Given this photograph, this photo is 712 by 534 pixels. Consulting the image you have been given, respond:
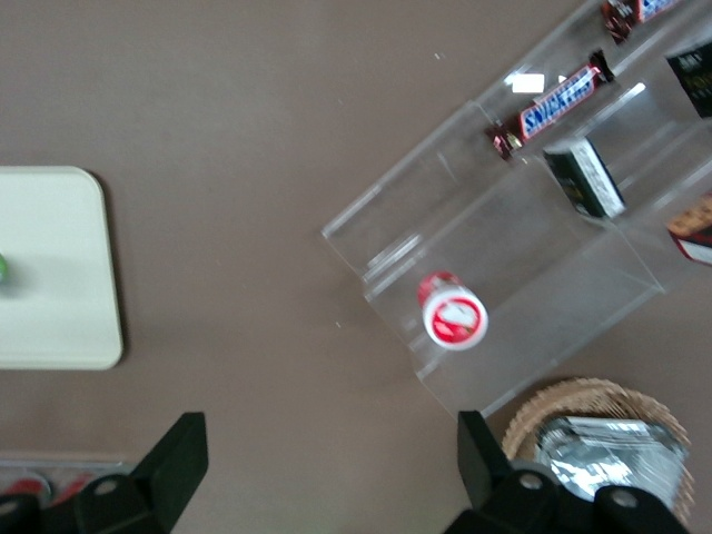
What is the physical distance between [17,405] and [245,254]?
0.403 meters

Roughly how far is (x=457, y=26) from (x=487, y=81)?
71 mm

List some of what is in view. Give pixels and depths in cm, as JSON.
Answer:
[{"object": "tray", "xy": [56, 279], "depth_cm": 55.8}]

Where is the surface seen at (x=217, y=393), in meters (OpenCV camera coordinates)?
(-0.199, 0.174, 0.590)

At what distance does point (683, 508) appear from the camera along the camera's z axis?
555mm

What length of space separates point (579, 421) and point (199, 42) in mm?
635

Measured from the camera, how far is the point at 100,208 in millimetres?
536

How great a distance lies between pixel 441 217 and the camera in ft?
1.740

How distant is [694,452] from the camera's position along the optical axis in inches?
23.30

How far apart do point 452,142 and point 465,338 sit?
0.248m

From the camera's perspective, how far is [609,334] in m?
0.558

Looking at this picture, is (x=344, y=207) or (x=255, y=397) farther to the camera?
(x=255, y=397)

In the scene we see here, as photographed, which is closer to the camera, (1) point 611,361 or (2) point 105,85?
(2) point 105,85

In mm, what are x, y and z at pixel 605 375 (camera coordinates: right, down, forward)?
(328, 145, 570)

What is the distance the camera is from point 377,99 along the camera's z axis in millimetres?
504

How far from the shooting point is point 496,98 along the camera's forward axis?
49.9 centimetres

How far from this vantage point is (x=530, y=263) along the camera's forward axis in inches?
21.19
